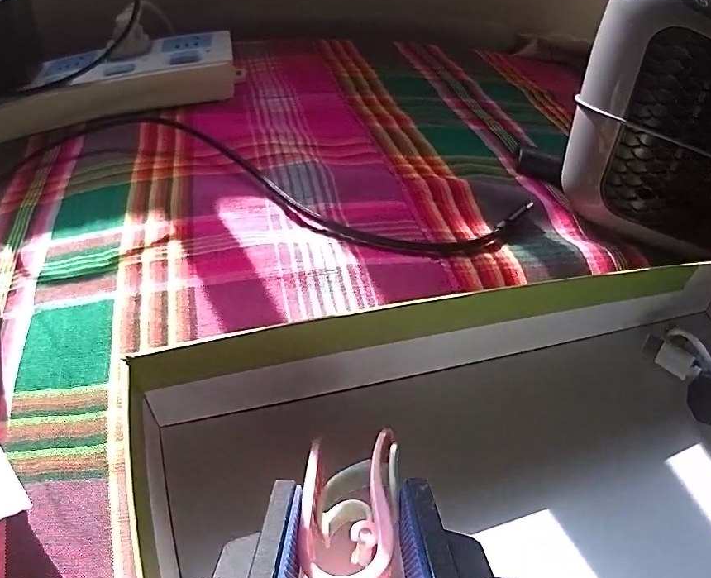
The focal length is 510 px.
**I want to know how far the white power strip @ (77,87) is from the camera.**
261 mm or so.

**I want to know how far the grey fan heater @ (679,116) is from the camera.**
182 mm or so.

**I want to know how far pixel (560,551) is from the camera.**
124 mm or so.

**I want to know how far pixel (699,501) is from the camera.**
137 mm or so.

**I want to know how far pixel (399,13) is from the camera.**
441 mm or so.

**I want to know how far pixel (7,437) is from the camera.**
130 mm or so.

